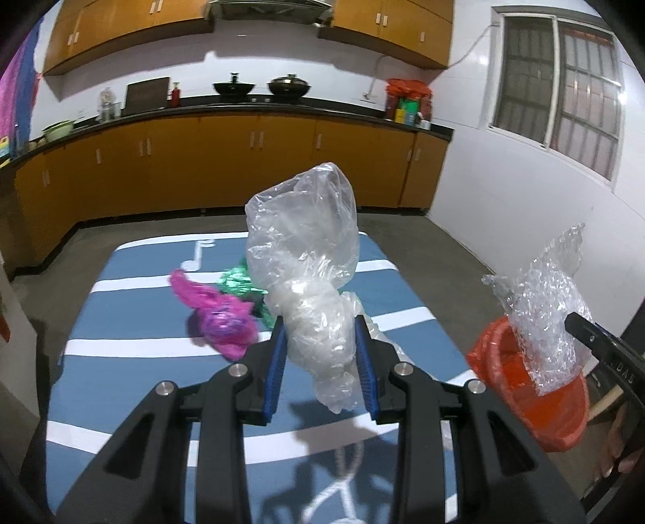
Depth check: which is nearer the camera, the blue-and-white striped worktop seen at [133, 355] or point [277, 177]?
the blue-and-white striped worktop seen at [133, 355]
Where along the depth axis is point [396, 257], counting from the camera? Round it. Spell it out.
one hundred forty-eight centimetres
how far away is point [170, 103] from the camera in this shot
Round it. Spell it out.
one hundred forty centimetres
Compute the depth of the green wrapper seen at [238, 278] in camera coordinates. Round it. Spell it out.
thirty-three centimetres
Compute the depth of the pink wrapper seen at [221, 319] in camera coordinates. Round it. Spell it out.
twenty-five centimetres
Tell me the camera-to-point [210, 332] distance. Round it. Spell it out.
twenty-five centimetres
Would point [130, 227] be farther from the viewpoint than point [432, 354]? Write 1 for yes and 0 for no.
1
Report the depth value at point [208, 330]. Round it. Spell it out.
twenty-five centimetres
